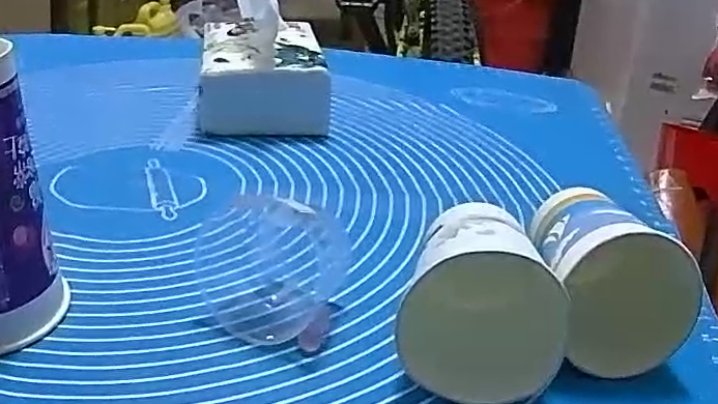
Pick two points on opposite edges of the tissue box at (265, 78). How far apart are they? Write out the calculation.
Actual span: about 8.9 cm
Opposite edges: (199, 78), (329, 78)
Apparent span = 329 - 199 = 130 px
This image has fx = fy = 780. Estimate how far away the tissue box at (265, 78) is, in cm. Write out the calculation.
Depth = focal length * actual span / apparent span = 780 * 8.9 / 130 = 53.4 cm
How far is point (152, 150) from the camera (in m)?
0.512
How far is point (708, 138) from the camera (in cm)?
105.4
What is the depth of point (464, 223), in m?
0.322
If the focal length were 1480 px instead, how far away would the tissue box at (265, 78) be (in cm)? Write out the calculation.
Depth = focal length * actual span / apparent span = 1480 * 8.9 / 130 = 101.3 cm
